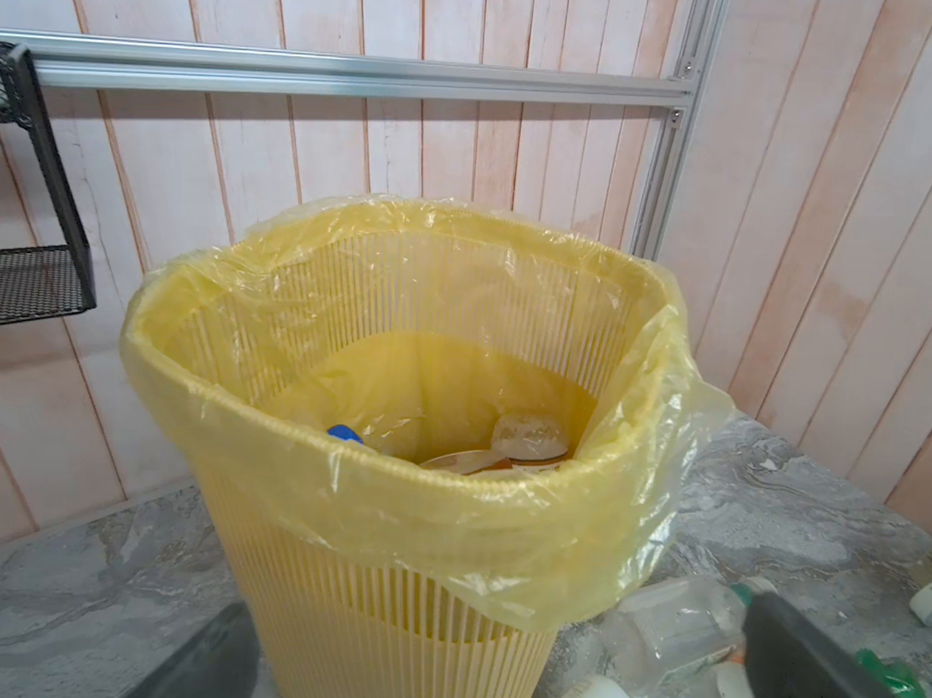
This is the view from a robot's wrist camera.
From the hand camera's perspective, the bottle seen at (x=670, y=630) is offset from the gripper centerline by 26.7 centimetres down.
Relative to the gripper, the yellow lattice bin seen at (x=404, y=320) is on the left.
The depth at the bottle seen at (x=670, y=630) is 37.6 centimetres.
Relative to the gripper, the bottle seen at (x=670, y=630) is on the right.
Along the gripper's pointing direction, the yellow lattice bin seen at (x=404, y=320) lies ahead of the fingertips by 30.5 centimetres.
